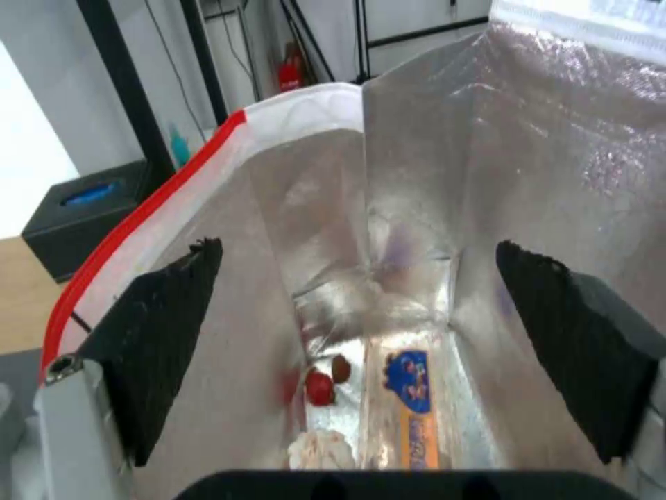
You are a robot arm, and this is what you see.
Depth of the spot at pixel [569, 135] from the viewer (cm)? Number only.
21.1
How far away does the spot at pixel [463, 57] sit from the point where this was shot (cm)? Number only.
24.7
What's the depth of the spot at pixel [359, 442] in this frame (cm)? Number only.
36.2
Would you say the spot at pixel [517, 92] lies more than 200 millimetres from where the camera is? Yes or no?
Yes
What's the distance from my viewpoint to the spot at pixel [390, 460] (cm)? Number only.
35.0
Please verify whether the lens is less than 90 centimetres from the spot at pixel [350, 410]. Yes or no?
Yes
